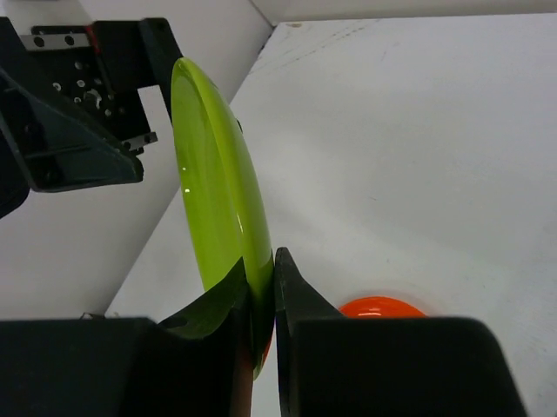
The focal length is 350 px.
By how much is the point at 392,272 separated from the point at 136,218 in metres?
0.54

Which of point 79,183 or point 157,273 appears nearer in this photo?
point 79,183

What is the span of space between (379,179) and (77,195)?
1.740ft

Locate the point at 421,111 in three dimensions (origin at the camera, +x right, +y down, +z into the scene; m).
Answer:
(0.178, -0.125, 0.430)

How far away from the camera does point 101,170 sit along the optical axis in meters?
0.20

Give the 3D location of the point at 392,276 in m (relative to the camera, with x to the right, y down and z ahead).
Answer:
(0.122, 0.072, 0.376)

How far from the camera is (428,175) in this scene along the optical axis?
39.3 cm

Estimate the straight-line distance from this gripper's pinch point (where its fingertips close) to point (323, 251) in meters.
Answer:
0.30

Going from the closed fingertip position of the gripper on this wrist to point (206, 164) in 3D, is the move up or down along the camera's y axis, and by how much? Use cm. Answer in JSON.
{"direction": "up", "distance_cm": 4.6}

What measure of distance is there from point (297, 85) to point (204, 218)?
440 mm

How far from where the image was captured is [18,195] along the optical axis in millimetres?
289

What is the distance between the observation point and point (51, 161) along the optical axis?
21.8 cm

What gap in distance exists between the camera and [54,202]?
1.973 feet

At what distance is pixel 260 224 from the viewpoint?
11.1cm

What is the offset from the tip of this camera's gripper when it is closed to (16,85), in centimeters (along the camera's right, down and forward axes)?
(-14.1, -8.9, 4.0)

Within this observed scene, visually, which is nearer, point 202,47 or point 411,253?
point 411,253

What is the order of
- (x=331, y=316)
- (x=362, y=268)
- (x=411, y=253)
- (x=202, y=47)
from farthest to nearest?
(x=202, y=47) > (x=362, y=268) > (x=411, y=253) > (x=331, y=316)

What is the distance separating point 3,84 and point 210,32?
0.55 meters

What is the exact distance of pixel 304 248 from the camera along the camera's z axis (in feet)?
1.50

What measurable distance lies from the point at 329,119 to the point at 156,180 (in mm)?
389

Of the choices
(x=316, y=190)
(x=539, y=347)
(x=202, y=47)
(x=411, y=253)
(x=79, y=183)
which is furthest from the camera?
(x=202, y=47)

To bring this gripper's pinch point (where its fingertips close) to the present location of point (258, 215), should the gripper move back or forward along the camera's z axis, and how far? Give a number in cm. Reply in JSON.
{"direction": "back", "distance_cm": 3.7}

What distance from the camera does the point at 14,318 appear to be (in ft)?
2.06

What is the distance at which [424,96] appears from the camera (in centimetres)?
43.5

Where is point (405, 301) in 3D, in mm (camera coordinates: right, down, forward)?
(130, 94, 357)

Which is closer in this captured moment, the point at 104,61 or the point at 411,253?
the point at 104,61

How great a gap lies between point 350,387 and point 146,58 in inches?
12.05
